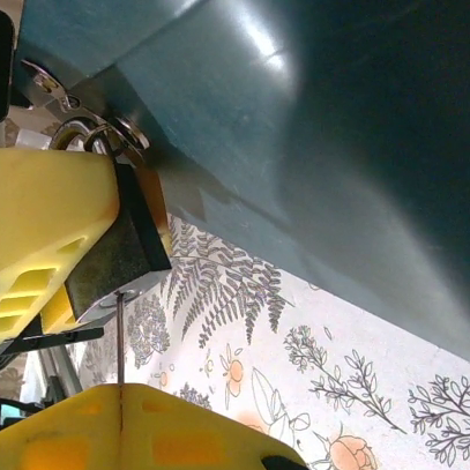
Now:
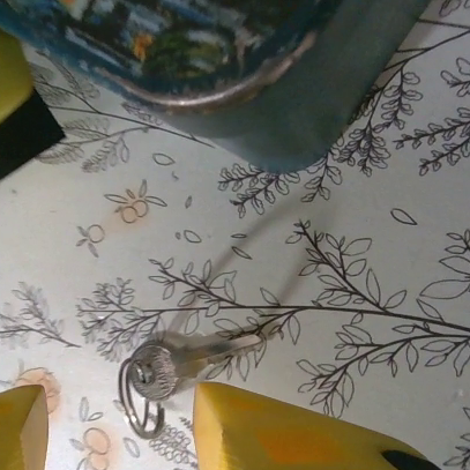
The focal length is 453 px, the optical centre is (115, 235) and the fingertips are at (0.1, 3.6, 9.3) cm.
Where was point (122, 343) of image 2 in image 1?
[458, 448]
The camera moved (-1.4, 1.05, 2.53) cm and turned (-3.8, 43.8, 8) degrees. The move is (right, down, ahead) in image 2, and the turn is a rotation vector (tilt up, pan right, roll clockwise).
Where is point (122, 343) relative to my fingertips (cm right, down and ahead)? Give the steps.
In image 1: (458, 448)
Lens distortion: too large to triangulate
Estimated depth: about 13.5 cm
Right of the camera = (x - centre x) * depth / focal length = (122 - 115) * 13.5 / 453 = 0.2 cm
Down from the camera = (y - centre y) * depth / focal length = (343 - 235) * 13.5 / 453 = 3.2 cm
From the fingertips = (right, down, depth) - fingertips = (0.2, 3.2, 13.5) - (0.1, 3.6, 9.3) = (0.1, -0.4, 4.2) cm
Between the fingers? no
